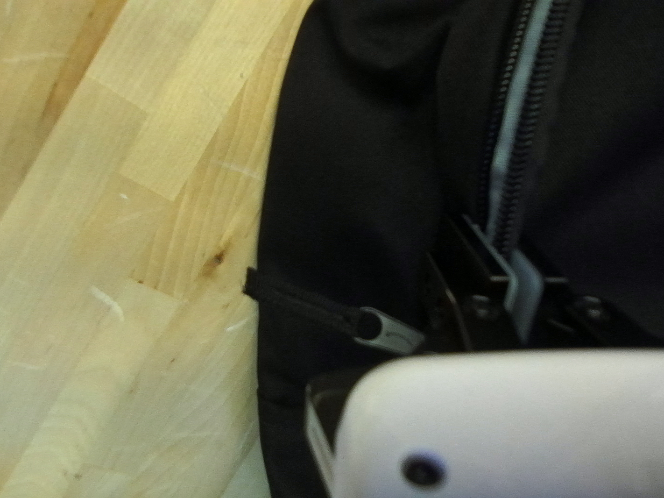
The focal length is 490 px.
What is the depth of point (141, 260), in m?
0.224
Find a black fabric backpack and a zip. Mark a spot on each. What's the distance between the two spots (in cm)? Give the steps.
Black fabric backpack: at (525, 116), depth ≈ 13.4 cm
Zip: at (537, 35), depth ≈ 13.2 cm
Difference in the image plane ≈ 2.1 cm
Depth difference = 13.4 - 13.2 = 0.2 cm
Distance = sqrt(difference in the image plane^2 + depth difference^2) = sqrt(2.1^2 + 0.2^2) = 2.1 cm
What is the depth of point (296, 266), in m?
0.227
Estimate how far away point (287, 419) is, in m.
0.254
